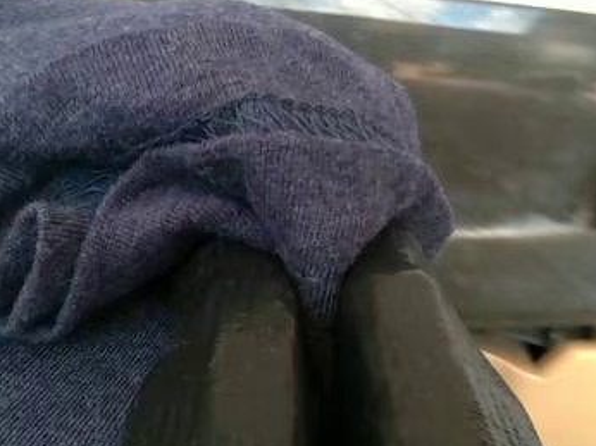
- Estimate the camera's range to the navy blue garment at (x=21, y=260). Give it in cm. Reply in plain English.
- About 8 cm.
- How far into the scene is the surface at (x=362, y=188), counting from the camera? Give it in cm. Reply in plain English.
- That's 8 cm.
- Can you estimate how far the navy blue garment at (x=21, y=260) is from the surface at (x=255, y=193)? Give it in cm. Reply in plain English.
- It comes to 3 cm.
